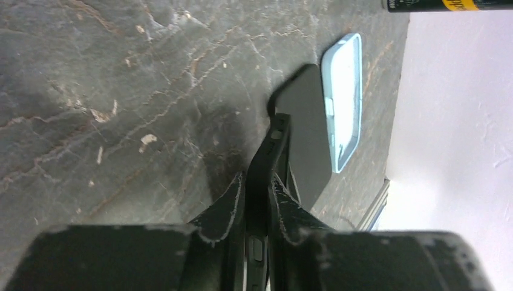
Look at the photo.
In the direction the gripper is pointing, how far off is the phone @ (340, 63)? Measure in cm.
16.0
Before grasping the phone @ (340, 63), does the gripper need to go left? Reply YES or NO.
NO
